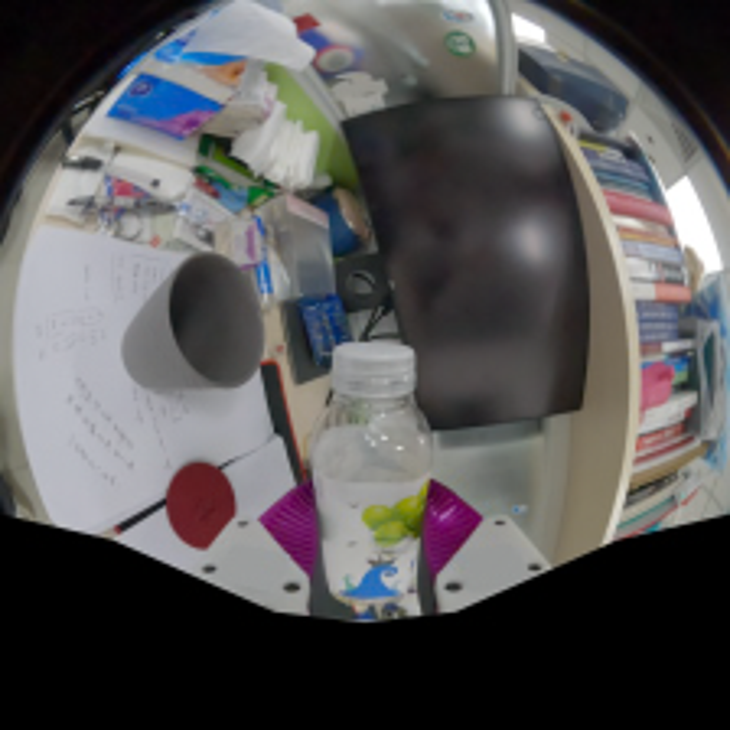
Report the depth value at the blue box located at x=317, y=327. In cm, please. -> About 43.8 centimeters.
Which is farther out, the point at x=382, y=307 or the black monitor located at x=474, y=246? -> The point at x=382, y=307.
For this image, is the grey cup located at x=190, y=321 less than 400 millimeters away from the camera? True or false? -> True.
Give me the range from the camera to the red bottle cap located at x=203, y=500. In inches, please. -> About 8.2 inches.
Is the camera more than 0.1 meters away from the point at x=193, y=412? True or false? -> True.
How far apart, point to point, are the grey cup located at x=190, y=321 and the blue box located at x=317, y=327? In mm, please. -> About 246 millimeters.
